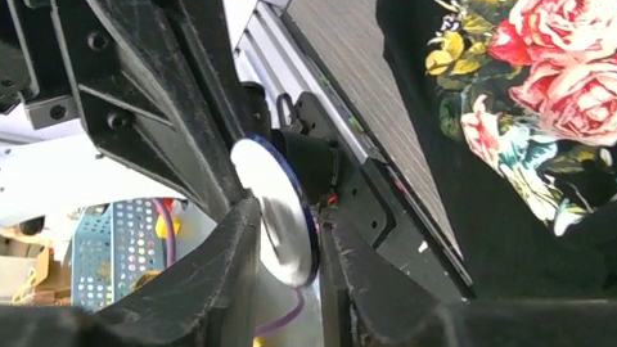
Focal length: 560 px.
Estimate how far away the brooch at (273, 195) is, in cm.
14.4
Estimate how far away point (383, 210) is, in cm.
44.2
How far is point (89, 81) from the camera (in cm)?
18.8
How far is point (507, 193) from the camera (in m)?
0.346
